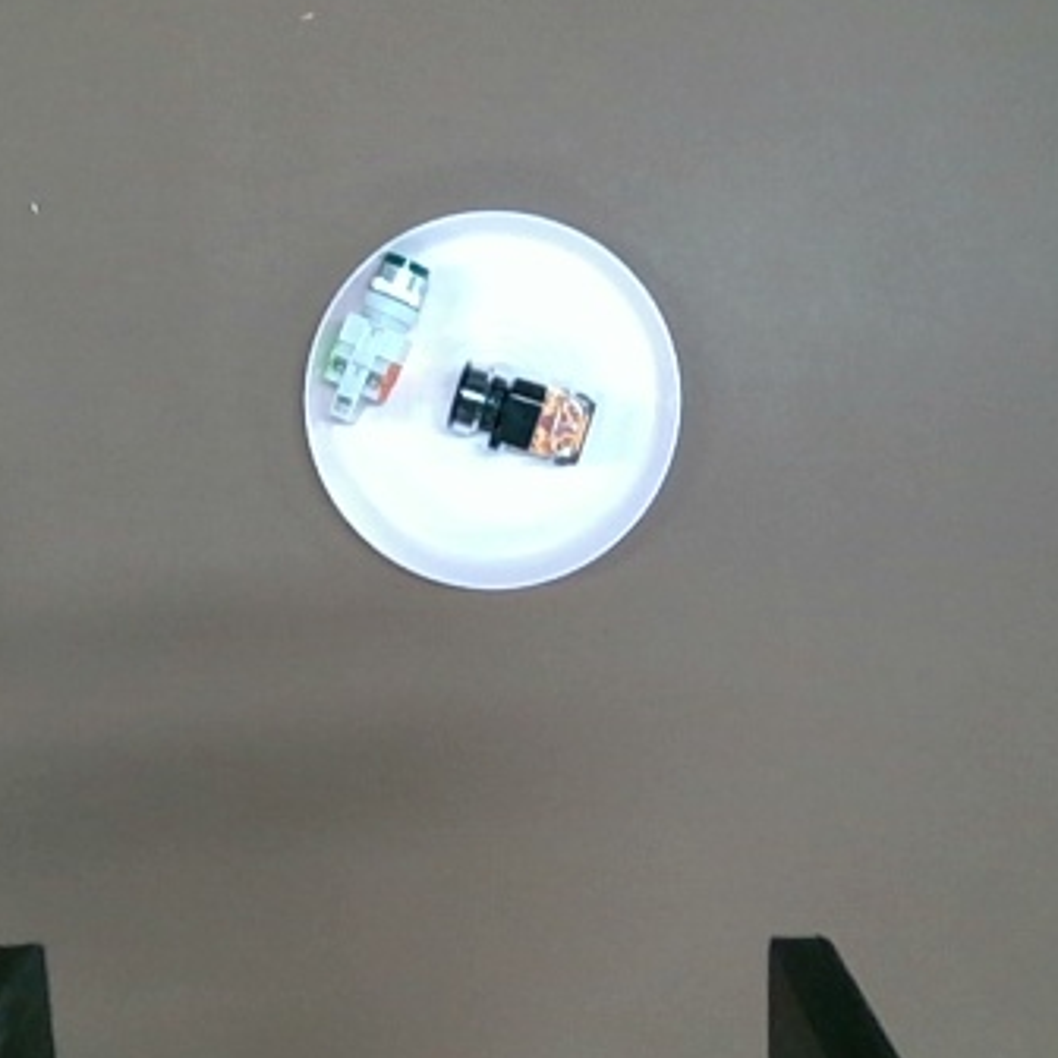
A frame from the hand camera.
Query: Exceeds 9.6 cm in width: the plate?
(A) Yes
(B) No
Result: (A) Yes
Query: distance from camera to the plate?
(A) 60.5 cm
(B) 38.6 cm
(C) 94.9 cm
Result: (A) 60.5 cm
